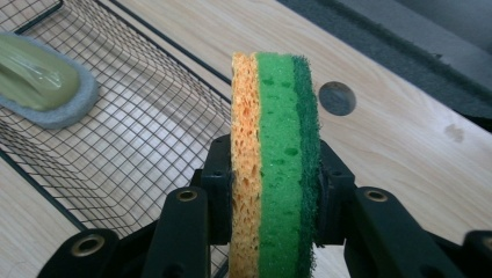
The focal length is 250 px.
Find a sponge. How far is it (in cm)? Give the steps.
Location: (274, 112)
Endpoints: (232, 164), (318, 165)
Size in the image = √((318 - 232)² + (165 - 164)²) = 86 px
Actual size ≈ 2.6 cm
Depth = focal length · actual size / size in the image = 250 · 2.6 / 86 = 7.6 cm
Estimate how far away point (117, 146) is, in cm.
26.9
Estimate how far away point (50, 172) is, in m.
0.254
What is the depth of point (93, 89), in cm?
27.3
